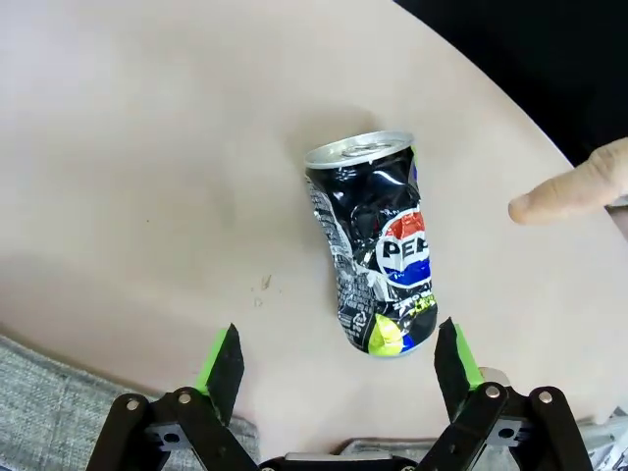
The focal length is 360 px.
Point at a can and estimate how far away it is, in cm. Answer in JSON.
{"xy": [378, 251], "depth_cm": 15.8}
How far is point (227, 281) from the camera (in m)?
0.19
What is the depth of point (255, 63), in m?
0.15
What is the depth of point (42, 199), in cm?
14.6
